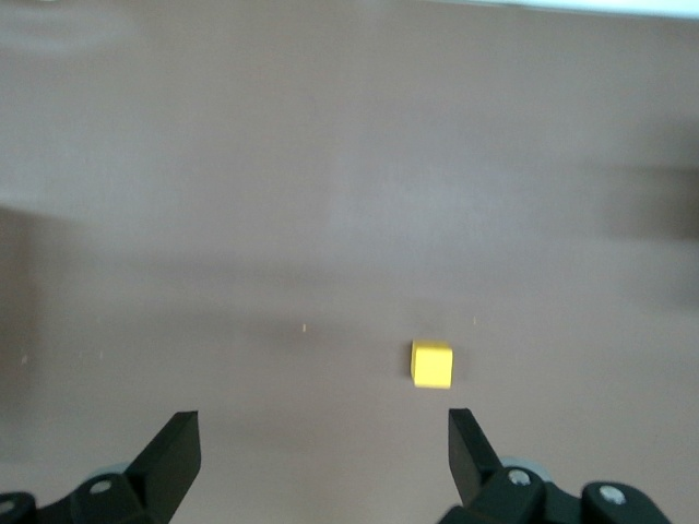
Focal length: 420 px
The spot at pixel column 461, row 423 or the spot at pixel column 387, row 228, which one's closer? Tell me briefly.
It looks like the spot at pixel column 461, row 423 is nearer.
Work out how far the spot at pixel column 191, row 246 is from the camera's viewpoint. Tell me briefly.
62.1 centimetres from the camera.
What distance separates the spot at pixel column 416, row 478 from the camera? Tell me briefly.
Around 63.1 centimetres.
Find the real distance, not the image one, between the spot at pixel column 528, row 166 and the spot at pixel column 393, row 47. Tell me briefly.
I get 25.1 centimetres.
